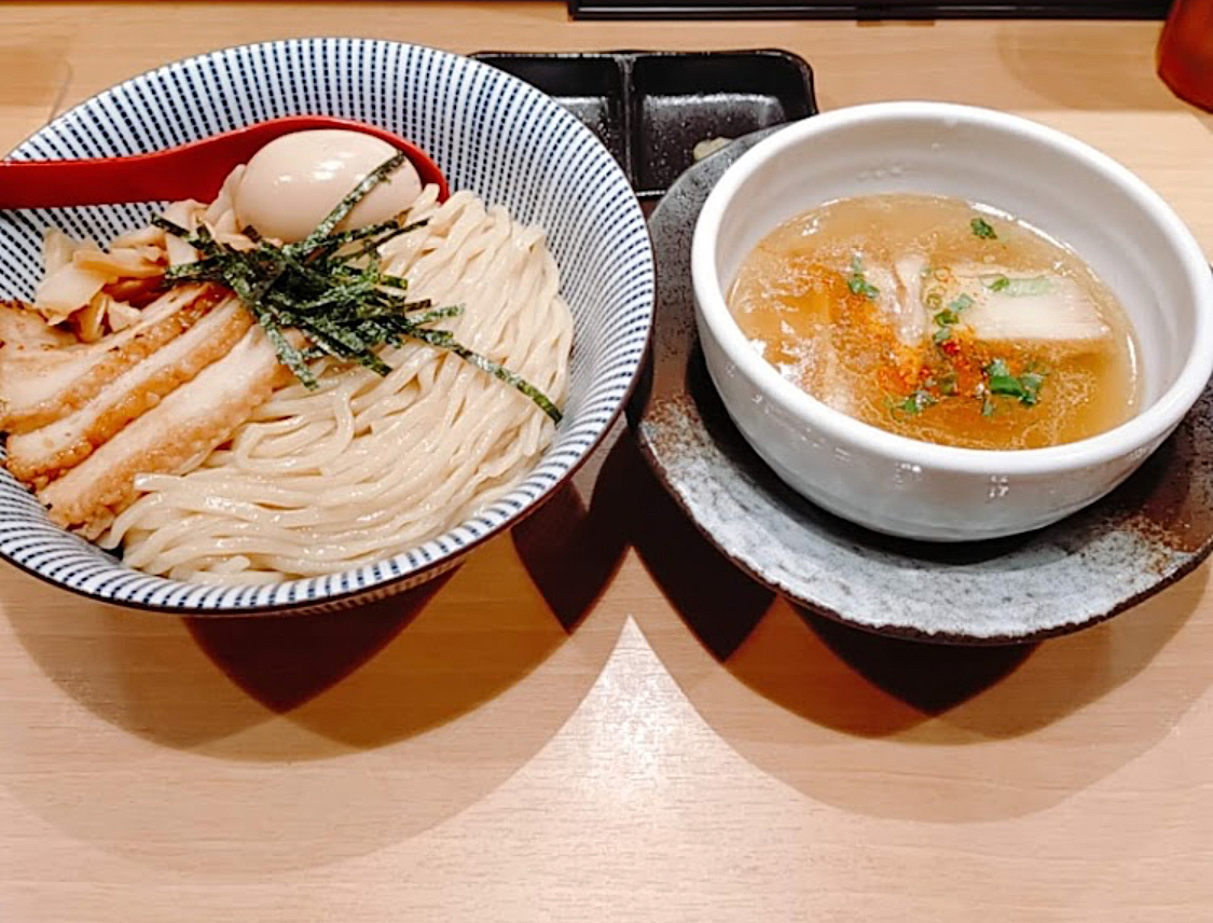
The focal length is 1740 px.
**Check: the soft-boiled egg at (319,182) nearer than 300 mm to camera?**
No.

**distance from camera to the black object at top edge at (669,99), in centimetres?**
68.4 cm.

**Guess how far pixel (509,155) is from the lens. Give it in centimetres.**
55.7 cm.

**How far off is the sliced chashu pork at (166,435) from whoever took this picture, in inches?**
19.5 in.

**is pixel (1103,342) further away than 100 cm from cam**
No.

